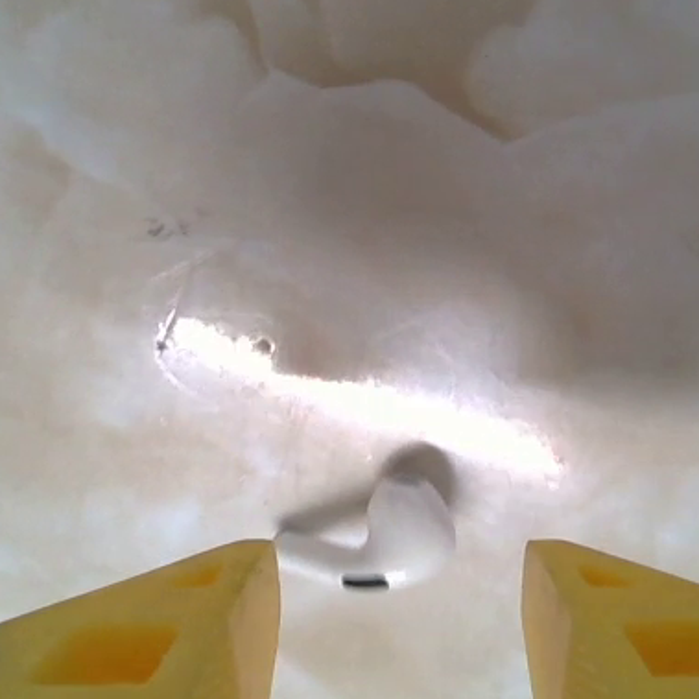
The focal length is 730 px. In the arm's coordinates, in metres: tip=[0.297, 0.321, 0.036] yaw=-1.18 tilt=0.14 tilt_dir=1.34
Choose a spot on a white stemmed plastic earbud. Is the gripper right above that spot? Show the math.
White stemmed plastic earbud: at (401, 524)
Spot straight below the gripper: (420, 451)
Error right in the picture ≈ -0.002 m
Error up in the picture ≈ -0.011 m
Picture right, in the arm's axes = (cos(yaw), sin(yaw)) = (cos(-1.18), sin(-1.18)) = (0.381, -0.925)
Picture up, in the arm's axes = (-sin(yaw), cos(yaw)) = (0.925, 0.381)
Move = error right × picture right + error up × picture up = -0.002 × (0.381, -0.925) + (-0.011) × (0.925, 0.381) = (-0.011, -0.002) m
Goal = tip + move = (0.297, 0.321) + (-0.011, -0.002) = (0.286, 0.319) m
Distance to move = √((-0.011)² + (-0.002)²) = 0.011 m
Lined up (within 0.02 m)? 0.011 < 0.02, so yes
